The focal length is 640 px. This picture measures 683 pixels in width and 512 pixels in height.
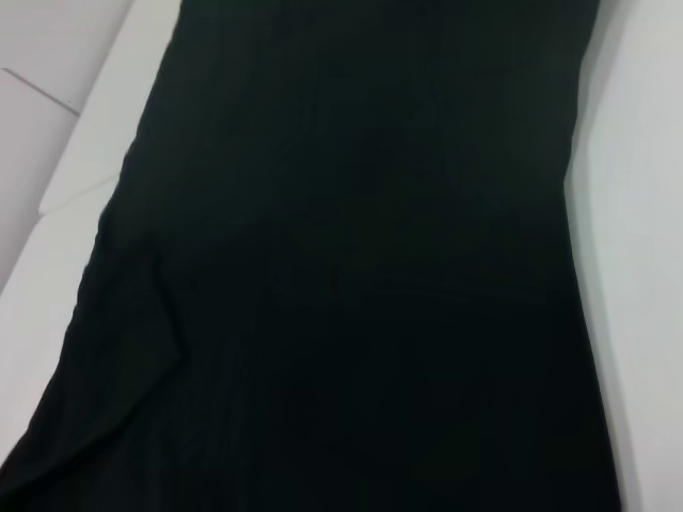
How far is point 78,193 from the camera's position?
2.559 ft

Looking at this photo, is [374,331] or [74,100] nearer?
[374,331]

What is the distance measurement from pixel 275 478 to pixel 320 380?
51 millimetres

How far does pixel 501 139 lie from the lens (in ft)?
1.025

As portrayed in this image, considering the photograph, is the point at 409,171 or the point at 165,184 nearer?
the point at 409,171

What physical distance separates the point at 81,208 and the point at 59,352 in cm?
21.6

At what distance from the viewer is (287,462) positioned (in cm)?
31.3

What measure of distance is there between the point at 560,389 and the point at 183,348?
261mm

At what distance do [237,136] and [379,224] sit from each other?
0.749ft

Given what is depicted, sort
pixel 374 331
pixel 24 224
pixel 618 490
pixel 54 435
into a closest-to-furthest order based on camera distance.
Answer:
1. pixel 618 490
2. pixel 374 331
3. pixel 54 435
4. pixel 24 224

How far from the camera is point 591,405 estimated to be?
23.0 centimetres

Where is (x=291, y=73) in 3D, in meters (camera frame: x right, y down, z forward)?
(-0.044, -0.147, 0.512)

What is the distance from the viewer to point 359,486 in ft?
0.916

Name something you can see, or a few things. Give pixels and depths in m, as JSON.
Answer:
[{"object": "shirt", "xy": [352, 277], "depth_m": 0.340}]

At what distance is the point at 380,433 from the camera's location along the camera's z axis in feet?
0.931

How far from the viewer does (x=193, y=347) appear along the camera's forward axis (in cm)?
41.4

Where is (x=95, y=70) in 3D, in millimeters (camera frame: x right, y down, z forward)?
(-385, -287, 997)

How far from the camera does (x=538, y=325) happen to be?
258mm
